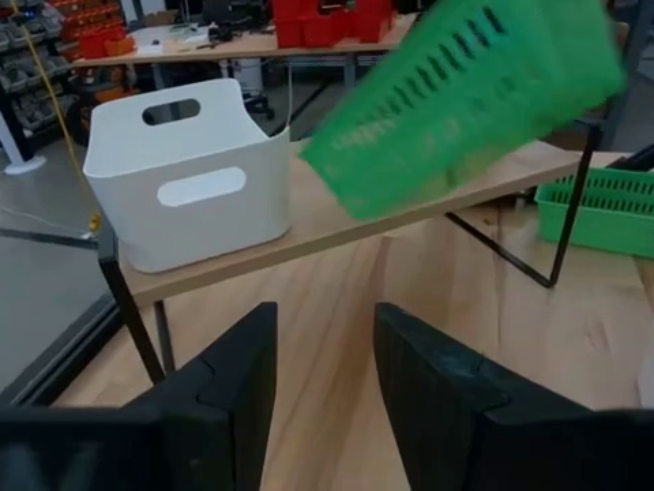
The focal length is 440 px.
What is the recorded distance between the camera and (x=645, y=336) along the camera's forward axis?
0.425m

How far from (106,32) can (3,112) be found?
126.5cm

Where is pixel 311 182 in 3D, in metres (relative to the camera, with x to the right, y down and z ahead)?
(-0.015, -0.058, 0.405)

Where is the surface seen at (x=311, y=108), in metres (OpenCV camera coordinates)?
(-0.131, -1.090, 3.526)

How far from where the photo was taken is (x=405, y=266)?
0.534 m

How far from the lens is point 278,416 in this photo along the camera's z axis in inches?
14.69

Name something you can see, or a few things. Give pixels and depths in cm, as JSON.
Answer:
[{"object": "shelf", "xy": [331, 233], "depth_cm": 33.2}]

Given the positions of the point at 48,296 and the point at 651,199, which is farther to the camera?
the point at 48,296

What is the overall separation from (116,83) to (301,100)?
59.32 inches

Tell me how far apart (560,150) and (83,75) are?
4.004 meters

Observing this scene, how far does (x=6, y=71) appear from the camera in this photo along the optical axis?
3.281 meters

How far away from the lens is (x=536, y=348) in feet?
1.380

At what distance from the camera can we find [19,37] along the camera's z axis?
130.58 inches

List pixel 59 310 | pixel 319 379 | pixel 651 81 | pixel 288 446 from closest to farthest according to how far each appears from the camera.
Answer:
pixel 288 446, pixel 319 379, pixel 59 310, pixel 651 81

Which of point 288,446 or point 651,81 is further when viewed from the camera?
point 651,81

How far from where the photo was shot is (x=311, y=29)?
2028 mm

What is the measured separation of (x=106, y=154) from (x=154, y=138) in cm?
7.4

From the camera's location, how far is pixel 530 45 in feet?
0.676
